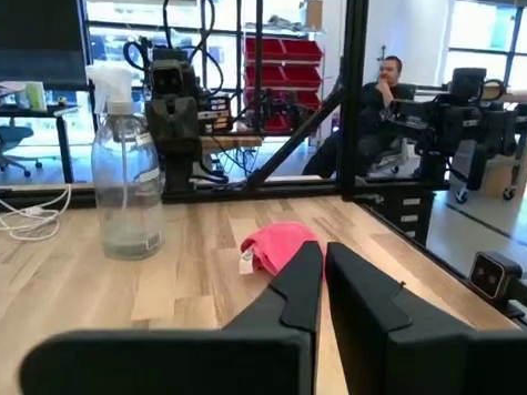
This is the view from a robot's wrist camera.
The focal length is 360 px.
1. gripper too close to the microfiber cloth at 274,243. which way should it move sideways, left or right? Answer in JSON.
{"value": "right"}
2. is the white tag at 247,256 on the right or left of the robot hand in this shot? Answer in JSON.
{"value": "left"}
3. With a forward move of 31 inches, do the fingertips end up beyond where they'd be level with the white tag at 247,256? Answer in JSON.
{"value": true}
